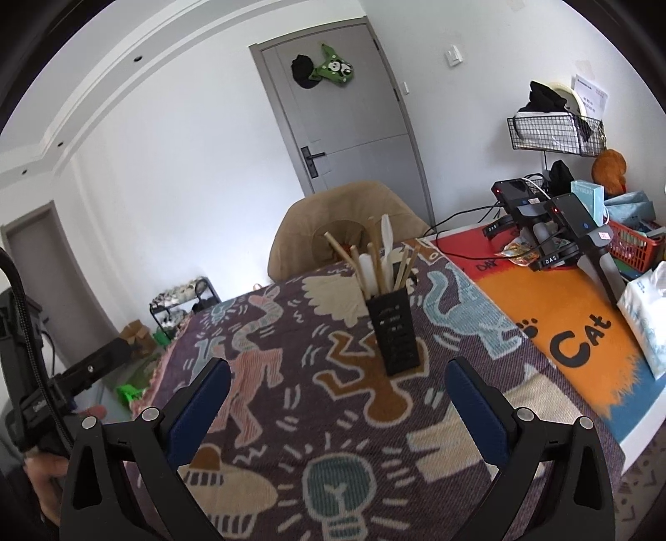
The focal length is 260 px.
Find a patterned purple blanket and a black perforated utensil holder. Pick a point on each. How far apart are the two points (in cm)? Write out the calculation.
Patterned purple blanket: at (317, 446), depth ≈ 25.2 cm
Black perforated utensil holder: at (389, 311), depth ≈ 26.5 cm
Difference in the image plane ≈ 17.5 cm
Depth difference = 26.5 - 25.2 = 1.3 cm
Straight-line distance = √(difference in the image plane² + depth difference²) = √(17.5² + 1.3²) = 17.5 cm
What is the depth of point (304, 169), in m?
1.624
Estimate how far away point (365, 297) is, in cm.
26.3
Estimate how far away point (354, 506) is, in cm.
17.9
